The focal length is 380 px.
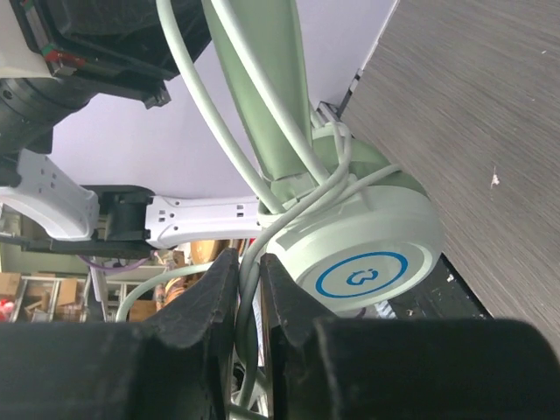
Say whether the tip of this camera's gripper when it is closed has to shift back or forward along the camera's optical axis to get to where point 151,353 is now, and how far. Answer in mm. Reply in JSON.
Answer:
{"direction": "back", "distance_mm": 109}

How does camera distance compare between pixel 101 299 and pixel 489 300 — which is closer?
pixel 489 300

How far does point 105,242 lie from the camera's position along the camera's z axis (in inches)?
17.51

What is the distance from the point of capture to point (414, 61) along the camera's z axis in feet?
1.764

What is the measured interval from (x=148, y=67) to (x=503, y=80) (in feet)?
1.222

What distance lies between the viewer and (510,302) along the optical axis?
0.378 meters

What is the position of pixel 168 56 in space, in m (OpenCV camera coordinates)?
(-0.069, -0.094, 0.228)

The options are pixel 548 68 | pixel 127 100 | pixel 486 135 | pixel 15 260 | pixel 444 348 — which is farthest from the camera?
pixel 15 260

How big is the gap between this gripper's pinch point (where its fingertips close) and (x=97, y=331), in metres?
0.116

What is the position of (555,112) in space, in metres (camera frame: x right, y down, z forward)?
(0.253, -0.090, 0.364)

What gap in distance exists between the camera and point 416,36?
54.2 cm

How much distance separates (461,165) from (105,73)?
39.1 cm

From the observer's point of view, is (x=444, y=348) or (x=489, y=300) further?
(x=489, y=300)

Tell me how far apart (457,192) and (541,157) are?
0.306 ft

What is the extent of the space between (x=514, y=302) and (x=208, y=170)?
0.594 m

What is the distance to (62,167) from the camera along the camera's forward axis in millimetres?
701

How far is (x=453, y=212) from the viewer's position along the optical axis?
450 mm

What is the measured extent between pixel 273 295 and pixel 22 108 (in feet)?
0.776

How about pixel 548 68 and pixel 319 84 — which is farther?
pixel 319 84

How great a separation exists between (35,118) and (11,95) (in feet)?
0.065

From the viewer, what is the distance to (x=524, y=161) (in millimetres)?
383

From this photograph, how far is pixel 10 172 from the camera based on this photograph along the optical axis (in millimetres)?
320

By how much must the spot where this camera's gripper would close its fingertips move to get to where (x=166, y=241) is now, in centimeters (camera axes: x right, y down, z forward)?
(-12.6, 1.8, 30.5)

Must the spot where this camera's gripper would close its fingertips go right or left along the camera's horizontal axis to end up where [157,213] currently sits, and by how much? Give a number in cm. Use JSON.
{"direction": "left", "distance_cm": 13.6}

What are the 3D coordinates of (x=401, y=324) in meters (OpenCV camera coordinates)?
(0.011, 0.010, 0.035)

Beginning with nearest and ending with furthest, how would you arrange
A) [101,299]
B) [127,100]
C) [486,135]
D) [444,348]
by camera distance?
[444,348] → [486,135] → [127,100] → [101,299]

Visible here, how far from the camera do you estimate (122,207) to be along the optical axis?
44.8 cm
